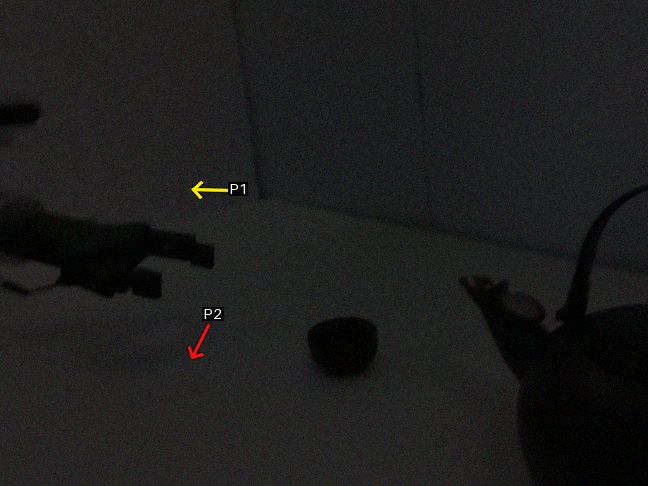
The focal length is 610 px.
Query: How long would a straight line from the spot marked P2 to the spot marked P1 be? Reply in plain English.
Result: The spot marked P2 and the spot marked P1 are 53.3 cm apart.
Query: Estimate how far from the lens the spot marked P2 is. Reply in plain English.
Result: Along the camera's viewing axis, the spot marked P2 is 49.5 cm out.
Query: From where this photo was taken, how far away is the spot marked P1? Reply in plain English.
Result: The spot marked P1 appears at a camera distance of 98.5 cm.
